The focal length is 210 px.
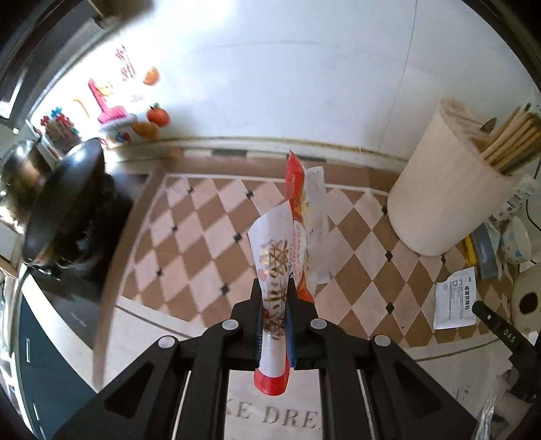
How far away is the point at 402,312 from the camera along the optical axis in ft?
0.985

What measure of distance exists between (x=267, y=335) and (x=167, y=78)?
20.05 inches

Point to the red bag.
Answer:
(290, 243)

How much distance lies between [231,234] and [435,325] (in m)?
0.448

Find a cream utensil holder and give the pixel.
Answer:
(442, 193)

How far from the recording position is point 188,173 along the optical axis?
1.625 ft

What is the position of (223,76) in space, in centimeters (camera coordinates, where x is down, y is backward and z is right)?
(-30.0, -33.1, -10.2)

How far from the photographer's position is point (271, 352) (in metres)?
0.101

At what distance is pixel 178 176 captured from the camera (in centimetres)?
49.1

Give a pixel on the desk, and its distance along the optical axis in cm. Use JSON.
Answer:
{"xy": [209, 237], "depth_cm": 40.4}

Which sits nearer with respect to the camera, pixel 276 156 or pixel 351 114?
pixel 351 114

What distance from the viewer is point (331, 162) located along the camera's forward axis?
470 millimetres

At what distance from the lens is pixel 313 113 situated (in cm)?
37.8

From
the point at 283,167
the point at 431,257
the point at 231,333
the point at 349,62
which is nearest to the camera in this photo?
the point at 231,333

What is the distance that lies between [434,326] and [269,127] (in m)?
0.546

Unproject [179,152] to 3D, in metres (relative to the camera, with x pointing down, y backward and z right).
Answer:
(-0.207, -0.522, -0.270)

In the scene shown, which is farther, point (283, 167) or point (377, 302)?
point (283, 167)

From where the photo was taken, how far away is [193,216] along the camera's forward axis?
17.00 inches

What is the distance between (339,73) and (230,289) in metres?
0.436

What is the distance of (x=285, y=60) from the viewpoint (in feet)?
0.937
